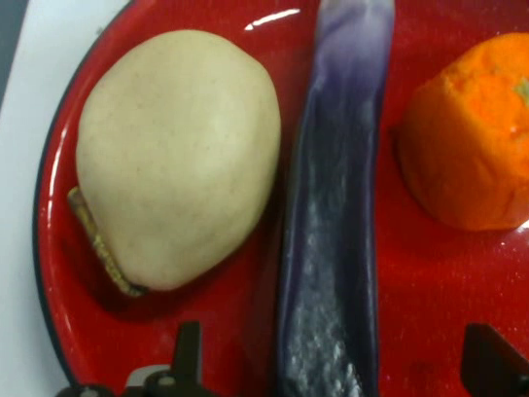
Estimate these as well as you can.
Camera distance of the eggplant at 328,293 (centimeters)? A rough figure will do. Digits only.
20

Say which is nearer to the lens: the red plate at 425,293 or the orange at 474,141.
orange

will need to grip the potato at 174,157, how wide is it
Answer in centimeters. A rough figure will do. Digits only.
7

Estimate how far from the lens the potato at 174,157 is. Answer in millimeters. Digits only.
194

